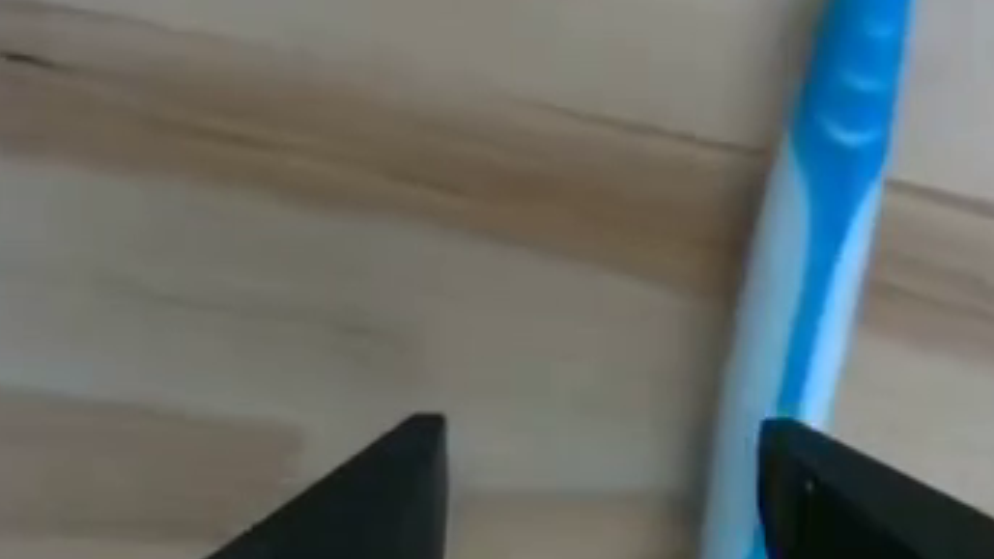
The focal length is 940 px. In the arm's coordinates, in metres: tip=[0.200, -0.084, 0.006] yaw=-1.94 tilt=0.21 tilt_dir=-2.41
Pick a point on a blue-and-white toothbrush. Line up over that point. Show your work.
Blue-and-white toothbrush: pixel (795, 308)
Spot straight below the gripper: (579, 397)
Gap right in the picture ≈ 0.025 m
Gap up in the picture ≈ 0.014 m
Picture right, in the arm's axes = (cos(yaw), sin(yaw)) = (cos(-1.94), sin(-1.94)) = (-0.361, -0.933)
Picture up, in the arm's axes = (-sin(yaw), cos(yaw)) = (0.933, -0.361)
Move = gap right × picture right + gap up × picture up = 0.025 × (-0.361, -0.933) + 0.014 × (0.933, -0.361) = (0.004, -0.028) m
Goal = tip + move = (0.200, -0.084) + (0.004, -0.028) = (0.204, -0.112) m
Length of the move = √(0.004² + (-0.028)²) = 0.028 m
Already lined up (within 0.02 m)? 0.028 ≥ 0.02, so no
